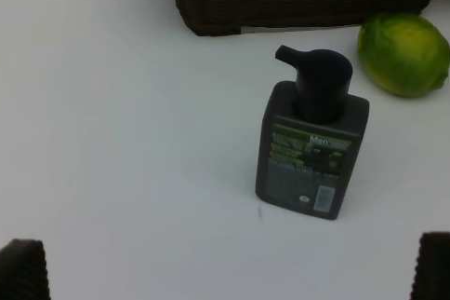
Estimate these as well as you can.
[request] If a tool sweeps the dark grey-green bottle at x=314, y=124 rightward in the camera image, does the dark grey-green bottle at x=314, y=124 get closer to the lime at x=405, y=54?
[reply] yes
[request] If the robot pushed the lime at x=405, y=54 sideways toward the dark grey-green bottle at x=314, y=124, would it push to the left or right, as seen by the camera?
[reply] left
[request] To drag a selection box from the center of the dark grey-green bottle at x=314, y=124 to the center of the lime at x=405, y=54 in top-origin pixel coordinates, would the y displacement be positive or negative?
[reply] negative
